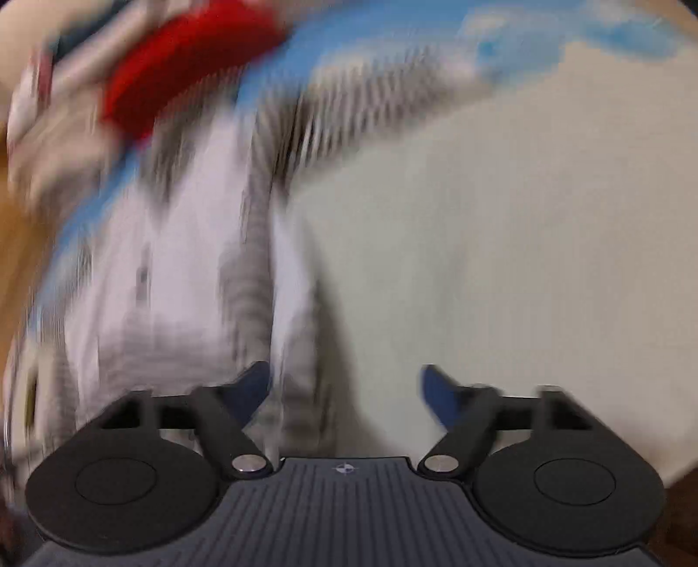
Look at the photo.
**Camera-to-spot at [113, 118] range, in cm? Round it. Leave out the unit.**
69

**Range to the spot at [510, 191], in cm? Round it. Leave out the unit.**
22

**depth of the spot at [194, 66] relative to the spot at [457, 208], how much more
[cm] Round it. Leave out the unit.**
43

**Measure the straight-line distance from the spot at [403, 50] to the spot at [316, 263]. [cm] Round it. Leave out the unit.**
40

